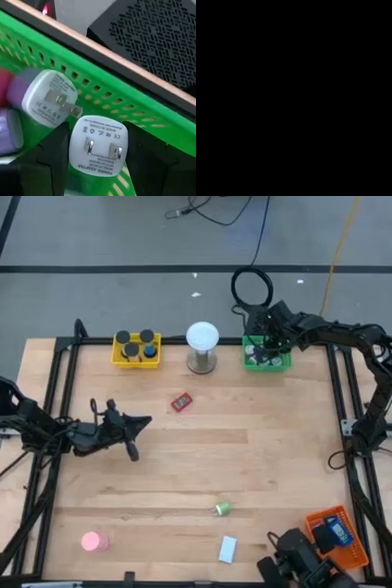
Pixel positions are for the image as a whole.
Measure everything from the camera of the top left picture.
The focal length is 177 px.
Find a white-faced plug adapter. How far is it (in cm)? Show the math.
Pixel: (99, 142)
Edges: (93, 175), (104, 116)
Apparent span = sqrt((104 - 93)^2 + (175 - 116)^2) = 60 px
Real span: about 2.9 cm
Depth = focal length * real span / apparent span = 177 * 2.9 / 60 = 8.6 cm
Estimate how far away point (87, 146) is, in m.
0.085
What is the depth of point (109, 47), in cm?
44.1
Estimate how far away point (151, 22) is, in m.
0.454
